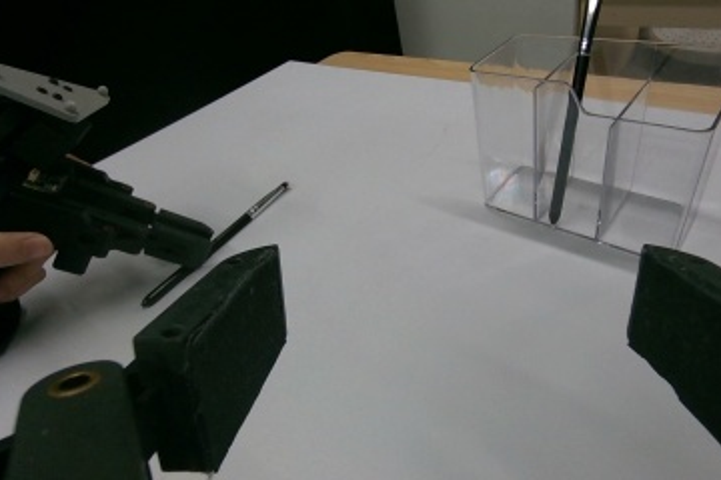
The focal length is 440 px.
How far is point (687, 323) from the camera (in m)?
0.08
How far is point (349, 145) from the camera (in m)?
0.43
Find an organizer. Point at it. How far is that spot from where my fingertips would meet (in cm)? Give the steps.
Where the fingertips would meet: at (452, 265), depth ≈ 11.2 cm
Organizer: at (661, 87), depth ≈ 24.5 cm
Ahead = object depth - fingertip depth = 24.5 - 11.2 = 13.3 cm
Right of the fingertips ≈ 13.0 cm
Down from the fingertips ≈ -9.3 cm
Total distance = sqrt(ahead^2 + right^2 + down^2) = sqrt(13.3^2 + 13.0^2 + (-9.3)^2) = 20.8 cm
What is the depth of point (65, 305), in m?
0.32
